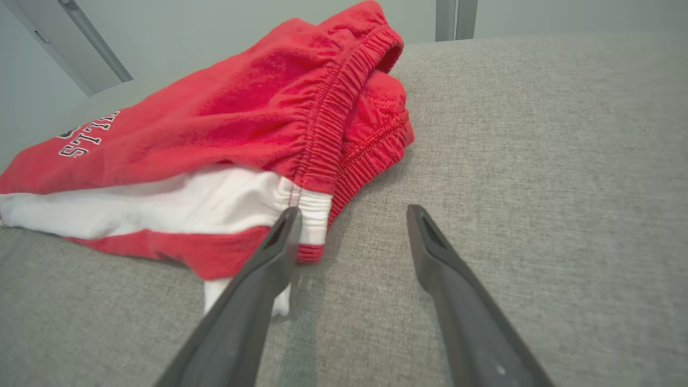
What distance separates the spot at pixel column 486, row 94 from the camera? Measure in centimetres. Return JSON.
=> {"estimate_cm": 17.6}
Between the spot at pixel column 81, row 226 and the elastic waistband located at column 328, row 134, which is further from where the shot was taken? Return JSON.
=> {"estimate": "spot at pixel column 81, row 226"}
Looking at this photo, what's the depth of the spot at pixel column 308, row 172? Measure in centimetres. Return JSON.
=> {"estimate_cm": 11.0}
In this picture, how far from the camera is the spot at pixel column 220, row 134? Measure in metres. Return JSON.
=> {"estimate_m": 0.118}
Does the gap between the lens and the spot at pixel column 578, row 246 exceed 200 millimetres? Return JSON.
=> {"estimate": false}
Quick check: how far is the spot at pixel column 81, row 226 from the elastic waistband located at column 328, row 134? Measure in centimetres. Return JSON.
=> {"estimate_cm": 15.6}
